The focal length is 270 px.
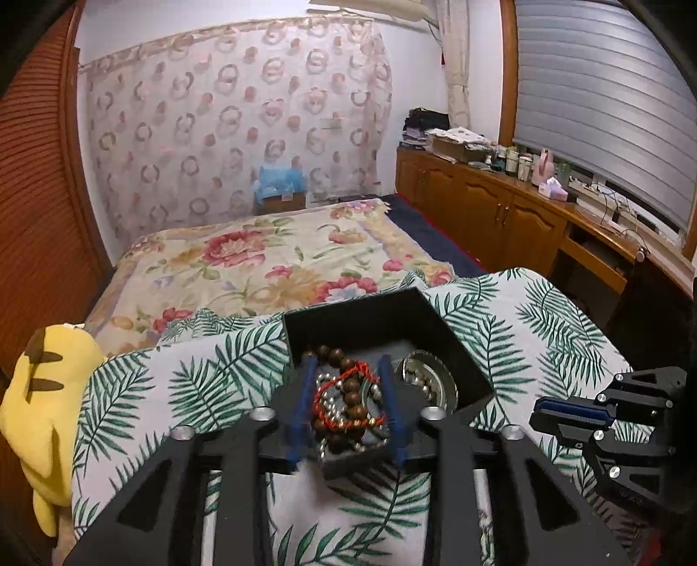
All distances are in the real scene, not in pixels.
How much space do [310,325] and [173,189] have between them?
6.366 ft

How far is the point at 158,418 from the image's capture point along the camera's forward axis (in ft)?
0.606

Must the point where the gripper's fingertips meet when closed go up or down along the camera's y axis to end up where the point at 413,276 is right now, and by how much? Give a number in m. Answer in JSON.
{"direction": "up", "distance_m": 0.086}

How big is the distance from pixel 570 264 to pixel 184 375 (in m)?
1.621

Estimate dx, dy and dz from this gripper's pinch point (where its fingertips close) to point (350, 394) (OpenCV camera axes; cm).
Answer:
(0.2, 4.3, 7.3)

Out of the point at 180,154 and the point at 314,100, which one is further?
the point at 314,100

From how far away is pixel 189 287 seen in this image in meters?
0.800

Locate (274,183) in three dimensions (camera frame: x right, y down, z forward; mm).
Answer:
(-535, -813, 1765)

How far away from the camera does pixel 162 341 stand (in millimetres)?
584

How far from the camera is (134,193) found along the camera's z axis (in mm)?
1376

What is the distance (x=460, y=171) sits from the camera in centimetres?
145.8

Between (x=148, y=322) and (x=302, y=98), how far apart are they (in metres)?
1.749

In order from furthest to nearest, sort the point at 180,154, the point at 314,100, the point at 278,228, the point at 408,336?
the point at 314,100, the point at 180,154, the point at 278,228, the point at 408,336

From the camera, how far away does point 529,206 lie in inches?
42.45

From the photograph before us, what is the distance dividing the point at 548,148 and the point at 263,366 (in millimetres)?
1947

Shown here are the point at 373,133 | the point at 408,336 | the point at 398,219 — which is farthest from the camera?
the point at 373,133

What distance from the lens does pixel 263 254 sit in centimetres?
97.5

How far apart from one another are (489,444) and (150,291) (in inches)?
39.47

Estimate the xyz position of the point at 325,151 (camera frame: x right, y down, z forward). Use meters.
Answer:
(-0.171, -1.095, 1.805)

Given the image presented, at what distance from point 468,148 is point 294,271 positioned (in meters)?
1.304

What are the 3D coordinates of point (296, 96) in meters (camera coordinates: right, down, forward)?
(-0.365, -1.417, 1.489)

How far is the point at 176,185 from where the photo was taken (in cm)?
150.7

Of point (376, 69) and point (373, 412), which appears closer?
point (373, 412)

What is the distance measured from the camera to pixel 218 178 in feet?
5.342

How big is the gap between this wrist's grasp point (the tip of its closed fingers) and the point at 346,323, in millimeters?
111

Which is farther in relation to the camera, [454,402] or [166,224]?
[166,224]

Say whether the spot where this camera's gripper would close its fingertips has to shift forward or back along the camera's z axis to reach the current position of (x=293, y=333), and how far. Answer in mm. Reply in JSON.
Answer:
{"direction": "forward", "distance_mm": 95}
